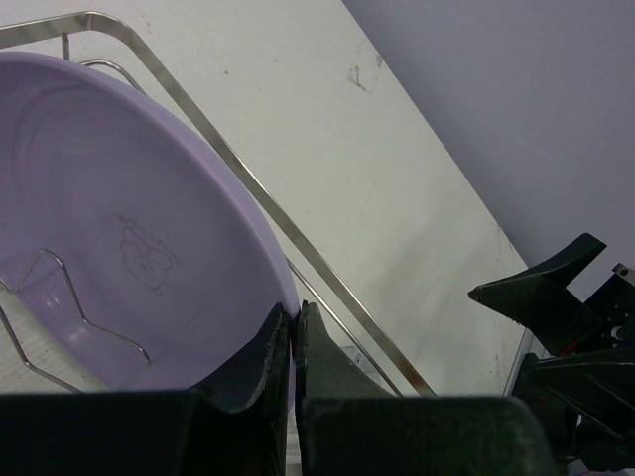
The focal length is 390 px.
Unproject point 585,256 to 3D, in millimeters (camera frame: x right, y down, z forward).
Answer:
(229, 13, 334)

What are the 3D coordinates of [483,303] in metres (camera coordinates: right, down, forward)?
(0.143, 0.056, 0.345)

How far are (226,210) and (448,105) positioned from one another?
58.3 cm

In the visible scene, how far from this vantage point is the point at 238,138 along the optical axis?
39.4 cm

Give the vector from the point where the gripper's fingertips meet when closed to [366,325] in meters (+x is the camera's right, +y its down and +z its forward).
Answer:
(0.038, 0.035, 0.124)

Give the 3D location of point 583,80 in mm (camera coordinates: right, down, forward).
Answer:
(350, -216, 515)

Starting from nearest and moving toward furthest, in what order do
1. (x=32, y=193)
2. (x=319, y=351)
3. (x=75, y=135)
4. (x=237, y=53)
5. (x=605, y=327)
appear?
(x=319, y=351) < (x=75, y=135) < (x=32, y=193) < (x=605, y=327) < (x=237, y=53)

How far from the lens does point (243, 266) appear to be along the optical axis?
0.498ft

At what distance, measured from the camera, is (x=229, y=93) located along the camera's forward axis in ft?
1.330

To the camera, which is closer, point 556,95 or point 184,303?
point 184,303

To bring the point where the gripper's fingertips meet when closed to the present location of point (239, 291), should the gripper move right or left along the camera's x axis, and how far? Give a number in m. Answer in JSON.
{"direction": "left", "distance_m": 0.027}

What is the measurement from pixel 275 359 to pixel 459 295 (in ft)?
1.531

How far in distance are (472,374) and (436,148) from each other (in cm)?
33.5

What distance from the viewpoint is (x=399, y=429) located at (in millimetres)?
32

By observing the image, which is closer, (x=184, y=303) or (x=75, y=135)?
(x=75, y=135)

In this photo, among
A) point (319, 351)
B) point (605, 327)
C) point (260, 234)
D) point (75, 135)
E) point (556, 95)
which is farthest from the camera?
point (556, 95)

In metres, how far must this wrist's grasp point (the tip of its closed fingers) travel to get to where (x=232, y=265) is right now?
0.033

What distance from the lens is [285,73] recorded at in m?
0.462

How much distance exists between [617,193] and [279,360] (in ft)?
2.145

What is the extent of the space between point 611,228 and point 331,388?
68.5cm

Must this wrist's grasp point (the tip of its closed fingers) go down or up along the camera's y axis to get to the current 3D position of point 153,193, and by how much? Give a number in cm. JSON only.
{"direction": "up", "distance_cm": 4.4}

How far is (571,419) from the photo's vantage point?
1.378 ft

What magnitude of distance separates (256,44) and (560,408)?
1.817 ft

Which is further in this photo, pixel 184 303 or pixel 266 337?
pixel 184 303

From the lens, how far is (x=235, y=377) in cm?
8.1

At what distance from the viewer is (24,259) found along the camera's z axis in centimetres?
19.1

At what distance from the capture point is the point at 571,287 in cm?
67.6
